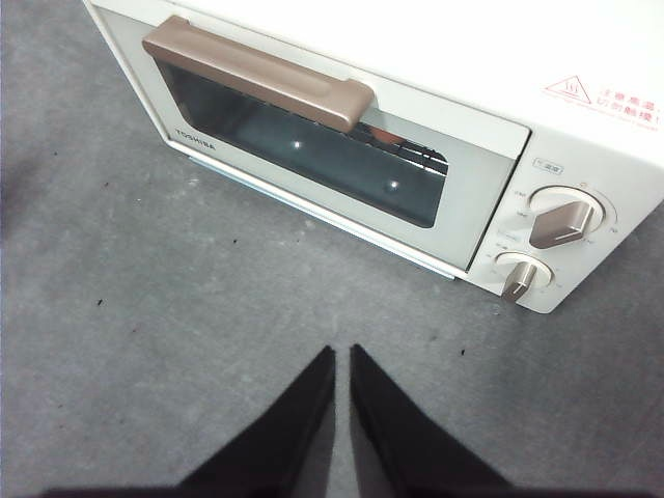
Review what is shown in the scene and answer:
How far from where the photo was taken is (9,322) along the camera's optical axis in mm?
396

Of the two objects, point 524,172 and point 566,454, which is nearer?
point 524,172

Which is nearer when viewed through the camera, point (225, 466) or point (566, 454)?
point (225, 466)

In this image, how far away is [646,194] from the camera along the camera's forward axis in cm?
21.1

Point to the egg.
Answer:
(387, 134)

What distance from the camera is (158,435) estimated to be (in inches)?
13.72

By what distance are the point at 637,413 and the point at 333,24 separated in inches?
13.17

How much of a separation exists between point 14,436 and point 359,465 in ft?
1.193

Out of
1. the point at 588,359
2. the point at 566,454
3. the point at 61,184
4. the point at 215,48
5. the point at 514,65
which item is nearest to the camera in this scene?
the point at 514,65

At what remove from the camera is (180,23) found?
0.906ft

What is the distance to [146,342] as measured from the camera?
382 mm

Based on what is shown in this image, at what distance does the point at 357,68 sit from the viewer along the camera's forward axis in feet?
0.784

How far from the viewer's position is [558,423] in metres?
0.337

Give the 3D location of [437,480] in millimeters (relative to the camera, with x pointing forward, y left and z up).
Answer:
(66, -14, -33)

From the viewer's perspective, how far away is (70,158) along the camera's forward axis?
47.7cm

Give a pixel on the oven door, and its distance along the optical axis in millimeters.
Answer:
(311, 134), 435 millimeters

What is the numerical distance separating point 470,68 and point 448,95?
0.058 feet

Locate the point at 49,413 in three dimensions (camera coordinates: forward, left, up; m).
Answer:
(0.359, 0.223, -0.127)

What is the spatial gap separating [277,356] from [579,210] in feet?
0.795
